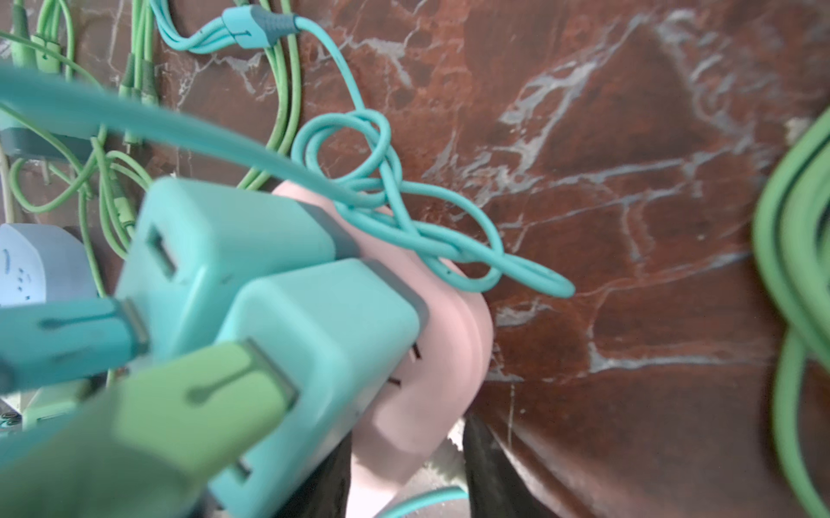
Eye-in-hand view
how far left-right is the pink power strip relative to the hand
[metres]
0.008 m right to line up with the pink power strip.

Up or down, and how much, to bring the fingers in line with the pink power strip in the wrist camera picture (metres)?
Should be 0.018 m up.

